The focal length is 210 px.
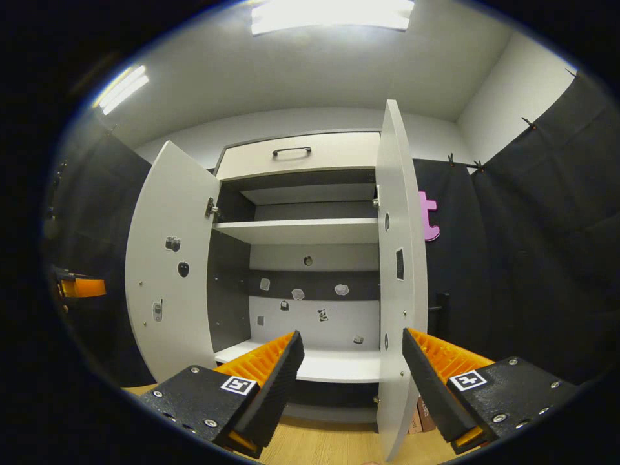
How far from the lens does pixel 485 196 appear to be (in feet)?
2.840

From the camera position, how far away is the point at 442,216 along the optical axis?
93.6 cm

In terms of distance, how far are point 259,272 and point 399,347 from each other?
0.699m

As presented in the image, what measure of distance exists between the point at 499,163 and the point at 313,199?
1.069m

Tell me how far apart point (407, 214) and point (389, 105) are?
226 millimetres

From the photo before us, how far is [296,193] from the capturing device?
0.750 metres

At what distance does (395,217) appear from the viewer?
27.6 cm

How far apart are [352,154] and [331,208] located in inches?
11.98

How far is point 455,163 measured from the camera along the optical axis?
3.401 feet

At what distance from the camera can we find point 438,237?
2.936ft

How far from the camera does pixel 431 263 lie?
85.9 centimetres

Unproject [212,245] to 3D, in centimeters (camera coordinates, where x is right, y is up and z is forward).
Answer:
(-31.6, -4.3, 61.3)

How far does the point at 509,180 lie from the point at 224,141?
100.01 inches

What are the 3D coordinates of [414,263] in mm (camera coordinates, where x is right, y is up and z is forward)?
(105, -36, 187)

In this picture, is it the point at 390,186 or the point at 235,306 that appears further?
the point at 235,306

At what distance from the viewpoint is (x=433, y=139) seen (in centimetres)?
173.7

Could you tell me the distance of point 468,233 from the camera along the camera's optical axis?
2.810ft

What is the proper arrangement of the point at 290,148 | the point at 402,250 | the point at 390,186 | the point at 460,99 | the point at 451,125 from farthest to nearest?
the point at 451,125 > the point at 460,99 > the point at 290,148 > the point at 390,186 > the point at 402,250

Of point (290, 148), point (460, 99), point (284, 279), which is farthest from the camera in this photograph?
point (460, 99)

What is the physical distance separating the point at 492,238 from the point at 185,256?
133.8 centimetres

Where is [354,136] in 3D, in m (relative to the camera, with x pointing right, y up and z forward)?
(0.129, 0.354, 0.590)

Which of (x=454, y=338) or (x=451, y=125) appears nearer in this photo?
(x=454, y=338)
